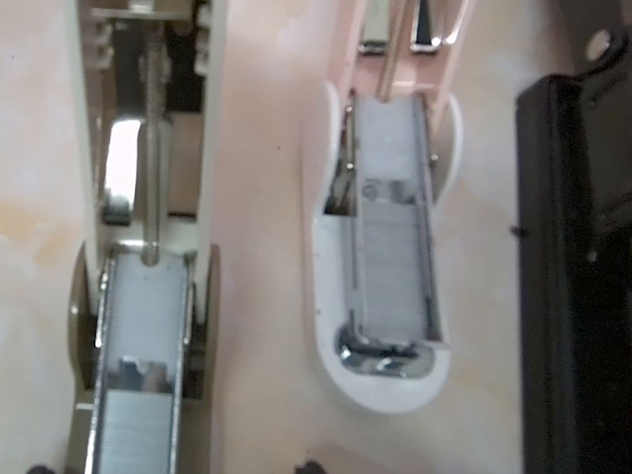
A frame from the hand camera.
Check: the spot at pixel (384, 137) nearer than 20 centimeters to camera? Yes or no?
yes
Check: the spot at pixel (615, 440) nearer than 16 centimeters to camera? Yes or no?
yes
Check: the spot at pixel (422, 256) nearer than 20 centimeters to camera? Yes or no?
yes
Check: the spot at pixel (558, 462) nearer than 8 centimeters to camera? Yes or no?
no
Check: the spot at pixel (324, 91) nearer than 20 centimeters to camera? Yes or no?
yes
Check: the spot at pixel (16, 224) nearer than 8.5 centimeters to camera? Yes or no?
no
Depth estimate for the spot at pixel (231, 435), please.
10.5 centimeters
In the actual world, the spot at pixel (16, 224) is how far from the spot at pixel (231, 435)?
6.7 centimeters
